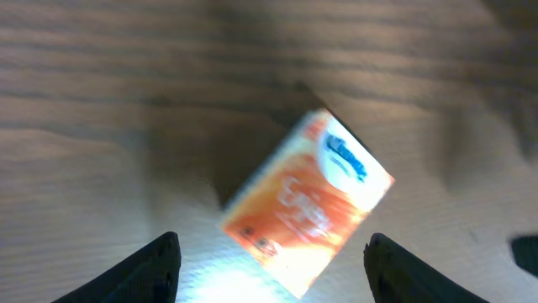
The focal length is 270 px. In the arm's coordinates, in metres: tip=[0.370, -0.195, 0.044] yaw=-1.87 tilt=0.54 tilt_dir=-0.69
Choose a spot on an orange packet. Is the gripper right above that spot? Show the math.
Orange packet: at (303, 203)
Where the gripper would land: (254, 229)
Error right in the picture ≈ 0.022 m
Error up in the picture ≈ 0.012 m
Picture right, in the arm's axes = (cos(yaw), sin(yaw)) = (cos(-1.87), sin(-1.87)) = (-0.295, -0.956)
Picture up, in the arm's axes = (-sin(yaw), cos(yaw)) = (0.956, -0.295)
Move = error right * picture right + error up * picture up = 0.022 * (-0.295, -0.956) + 0.012 * (0.956, -0.295) = (0.005, -0.025) m
New position = tip + move = (0.370, -0.195) + (0.005, -0.025) = (0.375, -0.220) m
Distance to move = sqrt(0.005^2 + (-0.025)^2) = 0.025 m
Lined up (within 0.02 m)? 0.025 >= 0.02, so no
